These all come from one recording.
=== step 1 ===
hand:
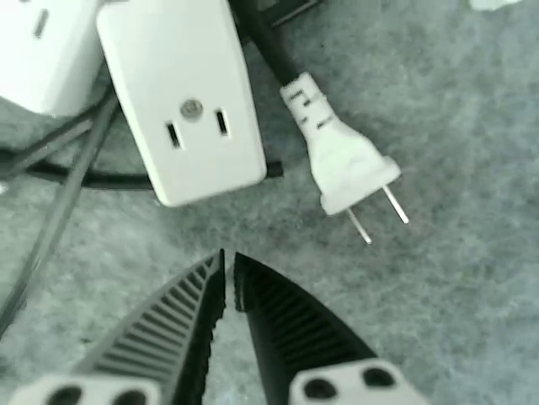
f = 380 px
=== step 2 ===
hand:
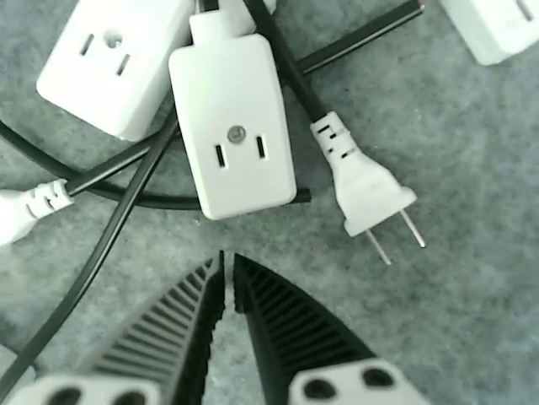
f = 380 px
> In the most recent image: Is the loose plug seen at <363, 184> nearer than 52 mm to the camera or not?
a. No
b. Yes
a. No
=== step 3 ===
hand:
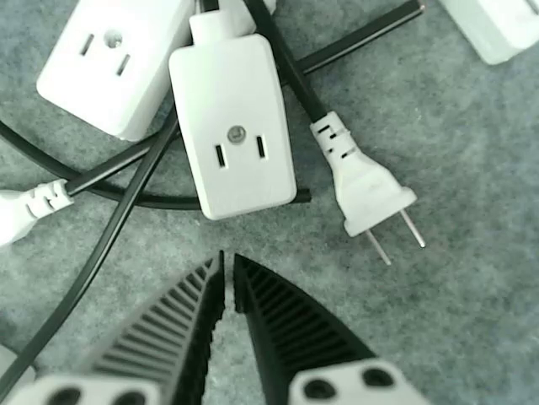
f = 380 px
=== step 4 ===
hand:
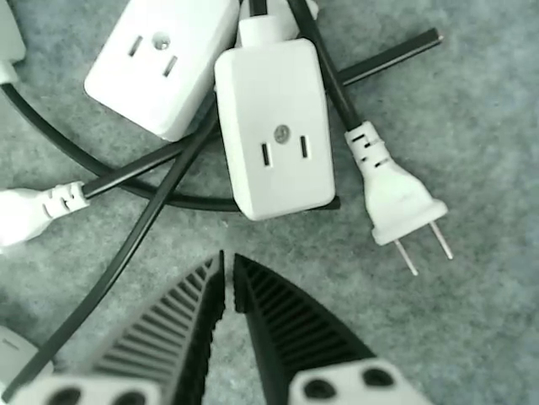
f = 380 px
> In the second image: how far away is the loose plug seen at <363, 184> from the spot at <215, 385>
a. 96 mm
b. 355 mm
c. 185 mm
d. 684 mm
a. 96 mm
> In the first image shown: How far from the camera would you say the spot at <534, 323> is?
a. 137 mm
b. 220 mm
a. 137 mm
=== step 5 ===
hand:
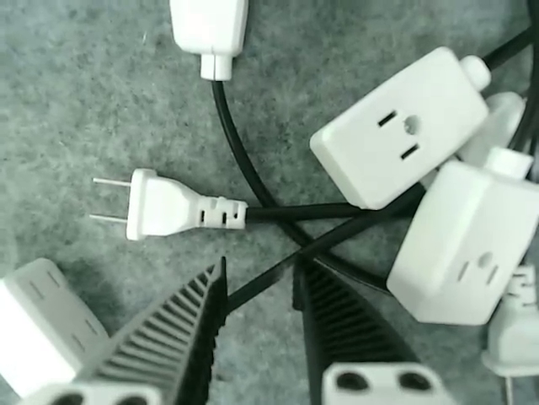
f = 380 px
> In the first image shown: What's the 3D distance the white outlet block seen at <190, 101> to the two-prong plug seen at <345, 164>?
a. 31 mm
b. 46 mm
b. 46 mm
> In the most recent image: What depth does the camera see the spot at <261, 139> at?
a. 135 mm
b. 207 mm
a. 135 mm
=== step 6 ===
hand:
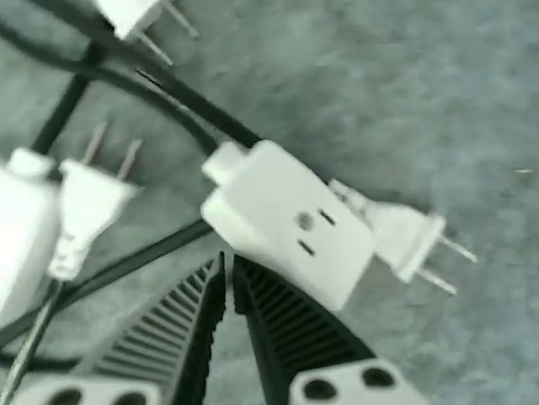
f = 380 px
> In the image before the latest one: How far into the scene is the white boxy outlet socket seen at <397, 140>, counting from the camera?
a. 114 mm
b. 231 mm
a. 114 mm
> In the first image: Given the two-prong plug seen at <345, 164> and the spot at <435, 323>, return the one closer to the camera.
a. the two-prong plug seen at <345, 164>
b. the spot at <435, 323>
a. the two-prong plug seen at <345, 164>
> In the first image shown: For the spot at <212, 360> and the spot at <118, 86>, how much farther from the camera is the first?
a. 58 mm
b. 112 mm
a. 58 mm
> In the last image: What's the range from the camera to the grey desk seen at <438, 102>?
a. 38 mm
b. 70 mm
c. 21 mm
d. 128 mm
d. 128 mm
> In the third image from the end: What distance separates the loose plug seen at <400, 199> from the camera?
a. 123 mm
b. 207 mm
a. 123 mm
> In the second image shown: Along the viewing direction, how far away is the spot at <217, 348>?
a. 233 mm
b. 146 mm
b. 146 mm
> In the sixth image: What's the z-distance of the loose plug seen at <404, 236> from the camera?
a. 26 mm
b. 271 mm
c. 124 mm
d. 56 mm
c. 124 mm
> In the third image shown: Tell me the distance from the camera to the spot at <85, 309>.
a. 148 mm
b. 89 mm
a. 148 mm
